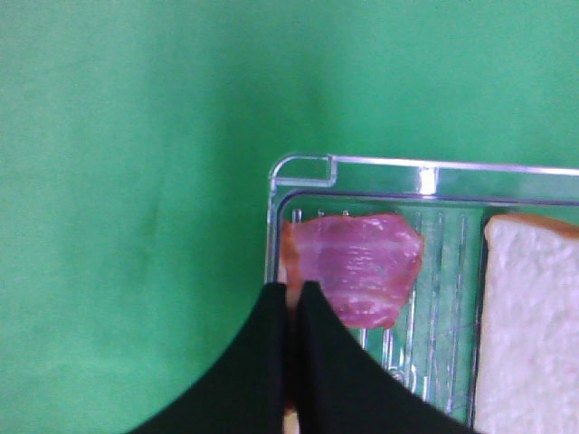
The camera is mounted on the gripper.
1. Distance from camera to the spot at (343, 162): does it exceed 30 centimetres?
No.
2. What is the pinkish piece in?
The pinkish piece is in the clear tray.
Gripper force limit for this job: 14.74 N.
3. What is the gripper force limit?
The gripper force limit is 14.74 N.
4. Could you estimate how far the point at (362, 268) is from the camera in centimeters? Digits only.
19.2
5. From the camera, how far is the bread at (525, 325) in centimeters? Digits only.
18.0
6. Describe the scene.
A clear, ridged tray sits on a green surface. Inside it are a pinkish piece that looks like meat and a pale slice with a brown edge that looks like bread. A dark, blurry shape covers part of the view at the bottom.
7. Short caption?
Food pieces in a clear tray
